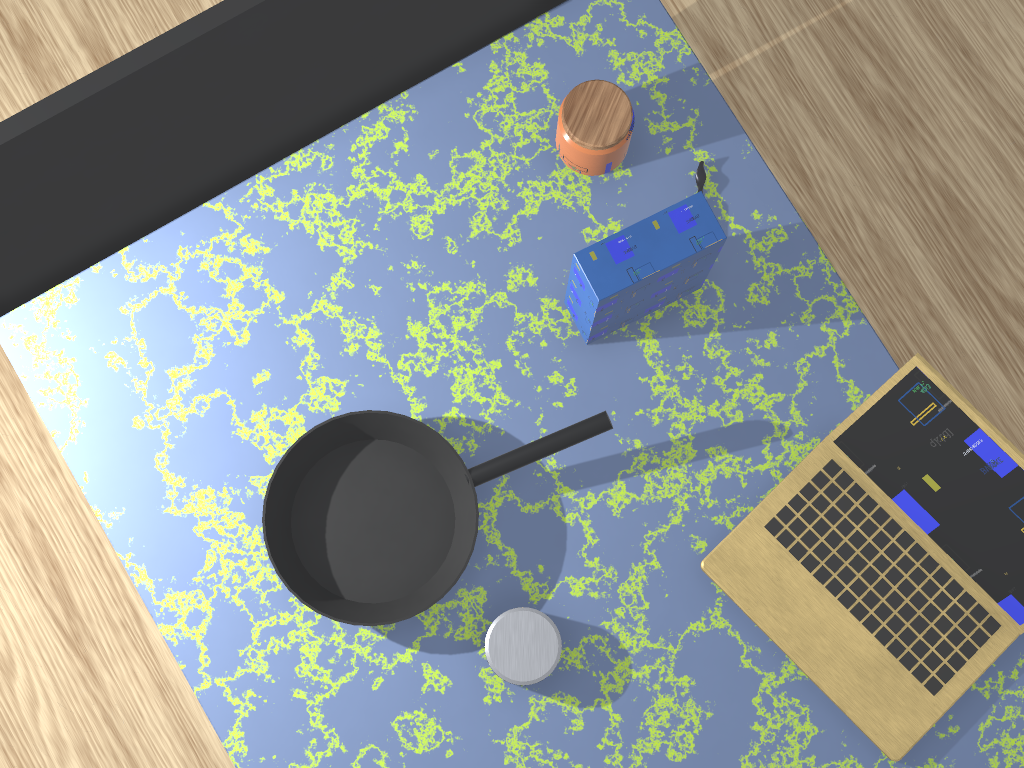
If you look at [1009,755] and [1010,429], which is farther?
[1010,429]

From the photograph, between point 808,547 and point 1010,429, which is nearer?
point 808,547

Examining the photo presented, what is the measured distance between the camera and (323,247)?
1944 millimetres

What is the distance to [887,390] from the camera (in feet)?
5.902

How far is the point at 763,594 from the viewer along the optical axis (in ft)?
6.119

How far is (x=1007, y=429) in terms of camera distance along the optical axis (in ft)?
8.322

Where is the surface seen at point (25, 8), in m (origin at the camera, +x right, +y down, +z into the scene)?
(-0.772, -0.596, 2.639)

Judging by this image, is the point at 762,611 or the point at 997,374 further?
the point at 997,374

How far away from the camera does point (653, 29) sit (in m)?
1.999

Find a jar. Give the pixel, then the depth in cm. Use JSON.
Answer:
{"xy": [594, 127], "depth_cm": 186.8}

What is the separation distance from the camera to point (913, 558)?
1874 mm

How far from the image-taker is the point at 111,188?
5.881ft

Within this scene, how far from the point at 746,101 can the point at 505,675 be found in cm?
117.3

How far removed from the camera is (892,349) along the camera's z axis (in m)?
2.557

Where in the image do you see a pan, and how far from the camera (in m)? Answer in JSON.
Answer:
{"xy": [383, 513], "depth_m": 1.884}

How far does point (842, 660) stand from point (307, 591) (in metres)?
0.600

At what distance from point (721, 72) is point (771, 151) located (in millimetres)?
151

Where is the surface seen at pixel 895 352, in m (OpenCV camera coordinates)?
(0.589, -0.048, 2.556)

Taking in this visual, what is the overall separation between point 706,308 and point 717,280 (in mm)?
36
